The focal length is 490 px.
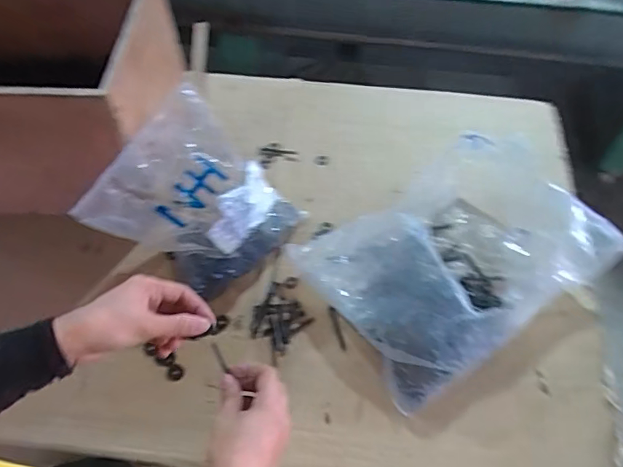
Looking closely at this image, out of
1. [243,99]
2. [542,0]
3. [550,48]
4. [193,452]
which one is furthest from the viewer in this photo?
[550,48]

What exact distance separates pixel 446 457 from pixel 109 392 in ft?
1.356

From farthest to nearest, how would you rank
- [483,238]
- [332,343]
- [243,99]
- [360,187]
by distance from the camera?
1. [243,99]
2. [360,187]
3. [483,238]
4. [332,343]

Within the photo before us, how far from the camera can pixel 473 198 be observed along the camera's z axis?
759 mm

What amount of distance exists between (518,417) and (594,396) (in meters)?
0.096

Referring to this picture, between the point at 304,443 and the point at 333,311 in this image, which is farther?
the point at 333,311

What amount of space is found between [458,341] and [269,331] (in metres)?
0.244

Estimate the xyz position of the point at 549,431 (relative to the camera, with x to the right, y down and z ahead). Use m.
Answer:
(0.282, 0.235, 0.572)

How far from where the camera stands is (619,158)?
1.633m

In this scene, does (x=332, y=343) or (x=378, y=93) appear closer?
(x=332, y=343)

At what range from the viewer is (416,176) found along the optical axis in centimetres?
76.6

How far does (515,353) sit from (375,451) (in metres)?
0.218

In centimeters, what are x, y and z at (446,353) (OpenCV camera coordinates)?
(15.9, 14.1, 57.2)

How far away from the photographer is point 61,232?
0.792 metres

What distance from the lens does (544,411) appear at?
23.06 inches

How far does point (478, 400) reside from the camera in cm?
59.8

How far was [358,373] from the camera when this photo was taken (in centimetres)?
62.3

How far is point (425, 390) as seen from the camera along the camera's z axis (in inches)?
22.91

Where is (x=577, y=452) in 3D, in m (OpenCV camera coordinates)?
(0.306, 0.252, 0.553)

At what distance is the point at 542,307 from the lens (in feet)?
2.121

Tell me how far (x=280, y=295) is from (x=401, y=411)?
0.719 ft

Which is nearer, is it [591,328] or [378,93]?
[591,328]

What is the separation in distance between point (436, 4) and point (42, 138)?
1121 millimetres
